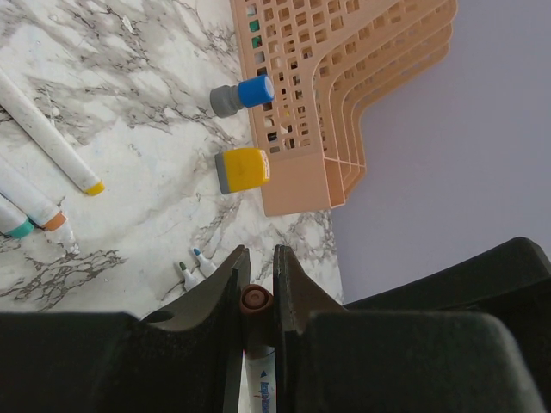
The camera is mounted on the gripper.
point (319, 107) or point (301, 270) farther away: point (319, 107)
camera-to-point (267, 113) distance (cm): 43.3
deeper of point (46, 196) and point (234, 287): point (46, 196)
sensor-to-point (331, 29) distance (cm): 39.4
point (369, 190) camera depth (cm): 72.4
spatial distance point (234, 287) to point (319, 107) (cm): 43.1
